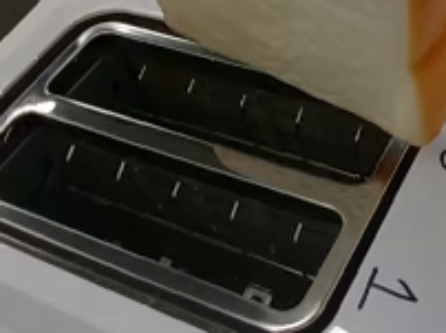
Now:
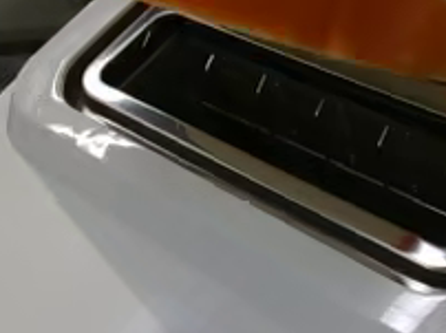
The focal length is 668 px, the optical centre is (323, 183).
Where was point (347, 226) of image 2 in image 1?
[202, 301]
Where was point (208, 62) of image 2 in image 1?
[69, 153]
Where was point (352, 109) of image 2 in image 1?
[205, 189]
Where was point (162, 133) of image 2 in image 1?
[25, 230]
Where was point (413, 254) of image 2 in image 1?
[261, 321]
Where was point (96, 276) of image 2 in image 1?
out of view
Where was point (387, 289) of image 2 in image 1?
out of view
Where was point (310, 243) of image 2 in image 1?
[170, 321]
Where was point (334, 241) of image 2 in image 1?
[191, 317]
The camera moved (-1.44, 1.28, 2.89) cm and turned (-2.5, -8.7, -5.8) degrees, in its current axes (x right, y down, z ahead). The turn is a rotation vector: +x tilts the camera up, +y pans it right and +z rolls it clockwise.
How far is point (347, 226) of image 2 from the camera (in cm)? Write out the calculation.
In image 1: (202, 301)
Lens distortion: small
Without the rotation = (202, 301) rotated by (2.5, 8.7, 5.8) degrees = (295, 262)
Parallax in x = 295 - 347 = -52 px
Pixels from centre = 295 - 323 = -28 px
Depth = (focal length · move right - pixels from centre · move ahead) / parallax = (668 · (-1.44) - (-28) · 2.89) / (-52) = (-961.92 - (-80.92)) / (-52) = -881 / (-52) = 16.9 cm
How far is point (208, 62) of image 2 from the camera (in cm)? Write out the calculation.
In image 1: (69, 153)
Lens distortion: small
Without the rotation = (69, 153) rotated by (2.5, 8.7, 5.8) degrees = (184, 106)
Parallax in y = 106 - 62 = 44 px
Pixels from centre = 106 - 183 = -77 px
Depth = (focal length · move down - pixels from centre · move ahead) / parallax = (668 · 1.28 - (-77) · 2.89) / 44 = (855.04 - (-222.53)) / 44 = 1077.57 / 44 = 24.5 cm
